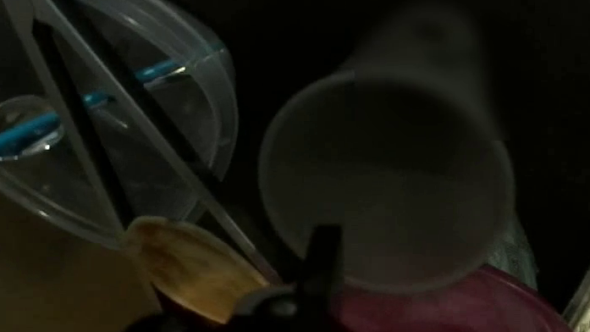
Given the surface at (54,200) and the surface at (439,7), return the one farther from the camera.
Answer:
The surface at (54,200).
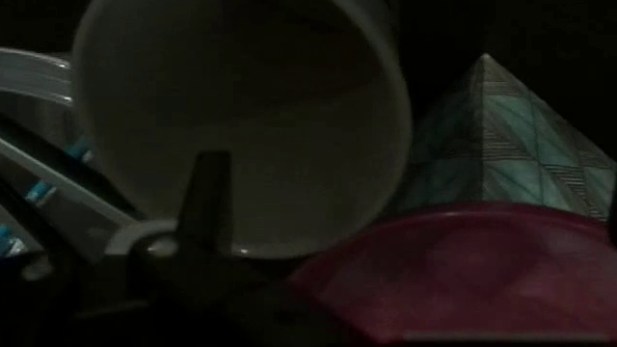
Given the patterned box seen at (511,142) and the surface at (14,20), return the one farther from the camera.
Answer:
The surface at (14,20).
